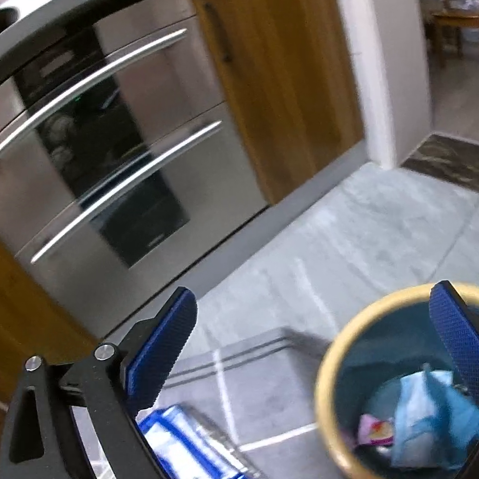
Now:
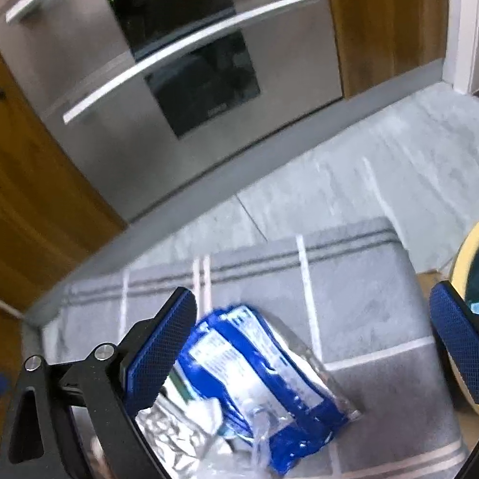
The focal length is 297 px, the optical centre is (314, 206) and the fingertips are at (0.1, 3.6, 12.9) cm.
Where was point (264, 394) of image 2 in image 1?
[195, 469]
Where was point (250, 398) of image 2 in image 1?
[185, 472]
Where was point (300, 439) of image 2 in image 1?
out of view
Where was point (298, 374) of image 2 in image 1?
[217, 454]
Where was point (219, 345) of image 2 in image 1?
[161, 434]
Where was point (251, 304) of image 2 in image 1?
[184, 404]
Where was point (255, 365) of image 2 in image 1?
[186, 448]
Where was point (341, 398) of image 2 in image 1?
[252, 471]
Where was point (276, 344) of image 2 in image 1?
[199, 433]
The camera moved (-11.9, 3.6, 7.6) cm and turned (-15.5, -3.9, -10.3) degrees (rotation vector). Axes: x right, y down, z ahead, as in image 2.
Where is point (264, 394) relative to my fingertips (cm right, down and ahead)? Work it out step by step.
Same point in image 1: (195, 469)
Lens distortion: too large to triangulate
Depth ≈ 22.1 cm
Right of the camera ≈ -4.3 cm
Down from the camera ≈ 16.6 cm
From the fingertips = (right, down, depth) − fingertips = (-4.3, 16.6, 22.1) − (0.1, 3.6, 12.9) = (-4.4, 13.0, 9.2) cm
Between the fingers? no
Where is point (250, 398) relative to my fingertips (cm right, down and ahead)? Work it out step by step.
Same point in image 1: (185, 472)
Lens distortion: too large to triangulate
Depth ≈ 21.8 cm
Right of the camera ≈ -5.6 cm
Down from the camera ≈ 17.0 cm
From the fingertips = (right, down, depth) − fingertips = (-5.6, 17.0, 21.8) − (0.1, 3.6, 12.9) = (-5.7, 13.4, 8.9) cm
Between the fingers? no
